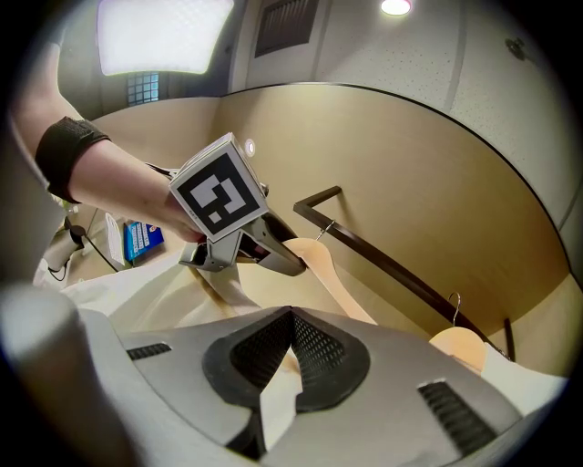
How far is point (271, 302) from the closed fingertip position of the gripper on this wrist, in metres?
0.34

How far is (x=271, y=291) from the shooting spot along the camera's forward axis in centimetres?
43.0

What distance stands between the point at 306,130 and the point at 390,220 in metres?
0.38

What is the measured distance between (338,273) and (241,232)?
46.9cm

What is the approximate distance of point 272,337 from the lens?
8.0 centimetres

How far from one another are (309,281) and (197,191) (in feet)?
1.49

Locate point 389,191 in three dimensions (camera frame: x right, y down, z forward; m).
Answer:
(0.250, -0.115, 0.307)

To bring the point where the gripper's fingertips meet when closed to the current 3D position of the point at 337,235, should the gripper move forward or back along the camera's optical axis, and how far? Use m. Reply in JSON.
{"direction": "forward", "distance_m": 0.139}

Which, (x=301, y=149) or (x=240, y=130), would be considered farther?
(x=240, y=130)

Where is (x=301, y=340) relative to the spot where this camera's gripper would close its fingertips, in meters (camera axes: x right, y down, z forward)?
(0.013, 0.023, -0.021)

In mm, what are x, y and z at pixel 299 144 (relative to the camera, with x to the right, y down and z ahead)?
(21, -312, 425)

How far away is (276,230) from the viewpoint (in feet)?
0.75

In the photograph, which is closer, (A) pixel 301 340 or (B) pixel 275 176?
(A) pixel 301 340

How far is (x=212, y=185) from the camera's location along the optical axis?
0.09m

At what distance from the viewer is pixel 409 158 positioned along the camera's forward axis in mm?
240

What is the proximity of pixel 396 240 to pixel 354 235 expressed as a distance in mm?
213

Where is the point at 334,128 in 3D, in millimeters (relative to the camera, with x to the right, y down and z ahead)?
(118, -303, 324)

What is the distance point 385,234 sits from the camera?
0.36m

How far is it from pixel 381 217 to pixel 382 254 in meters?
0.18

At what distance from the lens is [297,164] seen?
0.47 m

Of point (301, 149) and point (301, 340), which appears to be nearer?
point (301, 340)

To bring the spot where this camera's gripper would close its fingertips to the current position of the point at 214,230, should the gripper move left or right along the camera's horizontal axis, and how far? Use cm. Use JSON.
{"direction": "left", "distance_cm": 6.4}

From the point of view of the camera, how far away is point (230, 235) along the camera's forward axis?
13.0cm

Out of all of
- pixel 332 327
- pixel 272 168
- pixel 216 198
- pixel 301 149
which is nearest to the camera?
pixel 332 327

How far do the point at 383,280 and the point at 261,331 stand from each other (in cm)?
49.4

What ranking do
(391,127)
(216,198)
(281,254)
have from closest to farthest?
(216,198)
(281,254)
(391,127)

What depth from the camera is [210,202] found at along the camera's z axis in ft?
0.33
